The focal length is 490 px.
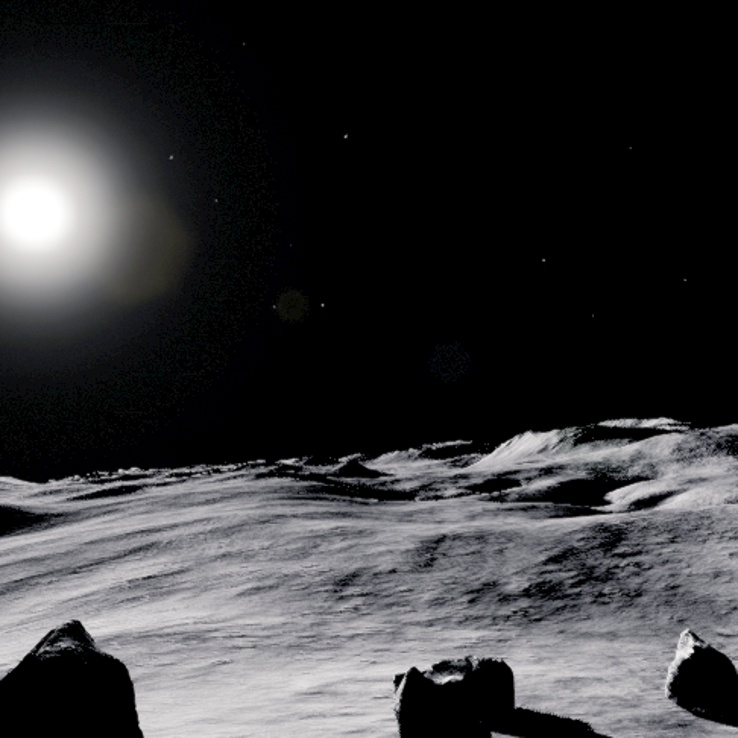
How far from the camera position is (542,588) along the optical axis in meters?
38.8

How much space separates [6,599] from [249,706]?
52671 millimetres

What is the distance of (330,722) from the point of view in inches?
553

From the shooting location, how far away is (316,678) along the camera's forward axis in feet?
65.3

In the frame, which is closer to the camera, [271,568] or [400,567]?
[400,567]

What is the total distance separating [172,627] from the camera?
29.6m

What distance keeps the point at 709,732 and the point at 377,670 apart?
11.8 meters

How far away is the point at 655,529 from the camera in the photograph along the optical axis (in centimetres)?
5493

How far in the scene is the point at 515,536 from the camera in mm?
56509

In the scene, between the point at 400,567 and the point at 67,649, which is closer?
the point at 67,649

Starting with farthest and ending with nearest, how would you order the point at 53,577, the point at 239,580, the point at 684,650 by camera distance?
1. the point at 53,577
2. the point at 239,580
3. the point at 684,650

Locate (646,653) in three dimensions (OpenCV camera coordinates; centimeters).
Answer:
(1423, 1462, 2661)

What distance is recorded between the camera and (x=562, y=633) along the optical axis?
30166 mm

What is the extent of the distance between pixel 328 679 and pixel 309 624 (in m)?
11.4

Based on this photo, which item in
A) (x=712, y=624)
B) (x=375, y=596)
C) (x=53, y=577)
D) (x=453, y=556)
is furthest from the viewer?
(x=53, y=577)

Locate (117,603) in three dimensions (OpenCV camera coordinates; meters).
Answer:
(-21.70, 20.15, 43.15)

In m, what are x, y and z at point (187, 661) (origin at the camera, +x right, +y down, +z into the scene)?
(-8.15, 13.03, 22.68)

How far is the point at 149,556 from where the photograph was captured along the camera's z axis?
65277 millimetres

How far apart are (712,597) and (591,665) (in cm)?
1728

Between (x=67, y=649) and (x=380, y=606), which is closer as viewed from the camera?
(x=67, y=649)

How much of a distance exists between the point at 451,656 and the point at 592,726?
11499 millimetres

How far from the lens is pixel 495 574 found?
141 ft

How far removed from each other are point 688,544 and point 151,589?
51.1 m
